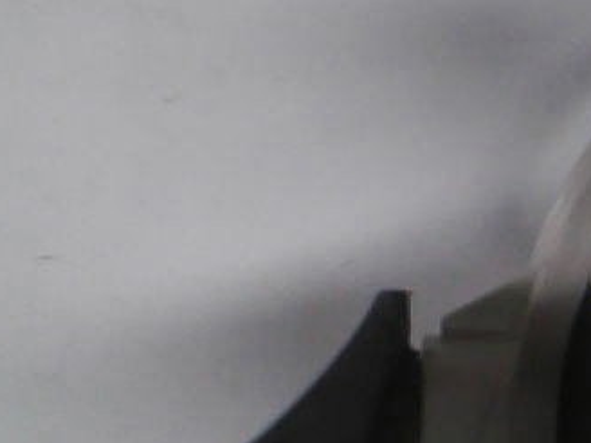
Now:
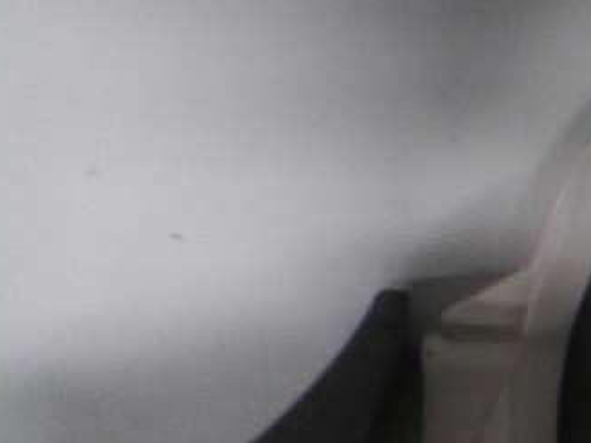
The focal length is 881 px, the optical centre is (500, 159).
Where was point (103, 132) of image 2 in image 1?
[360, 241]
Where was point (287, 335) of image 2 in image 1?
hidden
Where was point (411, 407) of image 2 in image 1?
on the gripper
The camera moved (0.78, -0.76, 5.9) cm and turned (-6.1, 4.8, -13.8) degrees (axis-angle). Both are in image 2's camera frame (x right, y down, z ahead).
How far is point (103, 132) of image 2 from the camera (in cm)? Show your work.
Match in image 1: (360, 241)
Lens distortion: small
With the camera's turn undone = (360, 241) rotated by (6.1, -4.8, 13.8) degrees = (280, 103)
Shift in x = 280 - 103 = 177 px
Pixels from centre = 280 - 500 = -220 px
Depth = (focal length * move right - pixels from centre * move ahead) / shift = (881 * 0.78 - (-220) * 5.9) / 177 = (687.18 - (-1298)) / 177 = 1985.18 / 177 = 11.2 cm
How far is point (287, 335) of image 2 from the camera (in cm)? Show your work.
Match in image 1: hidden, so can't triangulate
Estimated depth ≈ 12.2 cm
